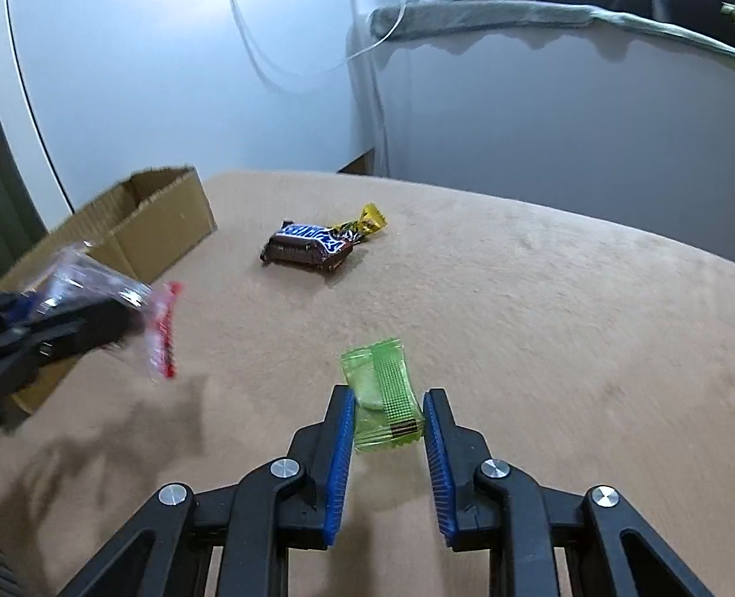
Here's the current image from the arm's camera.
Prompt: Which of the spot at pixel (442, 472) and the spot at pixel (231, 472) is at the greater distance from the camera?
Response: The spot at pixel (231, 472)

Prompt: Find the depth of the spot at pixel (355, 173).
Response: 80.5 cm

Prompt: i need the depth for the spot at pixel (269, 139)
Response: 55.6 cm

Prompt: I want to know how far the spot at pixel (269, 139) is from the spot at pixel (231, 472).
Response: 54.3 cm

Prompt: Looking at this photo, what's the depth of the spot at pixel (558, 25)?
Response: 42.3 cm

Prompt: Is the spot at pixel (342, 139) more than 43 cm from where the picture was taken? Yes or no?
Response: Yes

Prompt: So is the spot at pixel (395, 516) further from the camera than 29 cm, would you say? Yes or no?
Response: No

